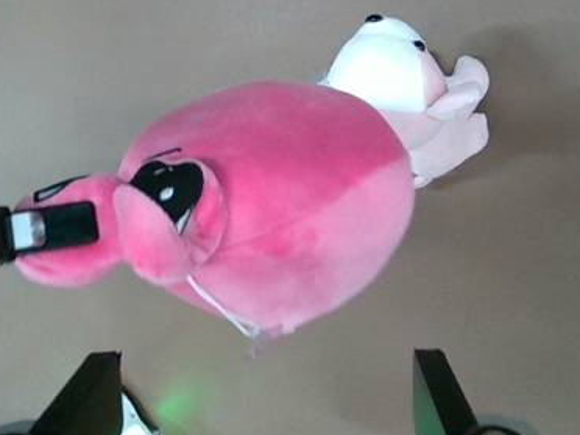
wrist cam up-down from the tool axis to the toy at (387, 67) (cm; positive means up): 8.7
the toy at (387, 67) offset left or right of the fingertips (cm; positive means right): 7.7
the toy at (387, 67) along-axis distance ahead of gripper (cm): 31.8
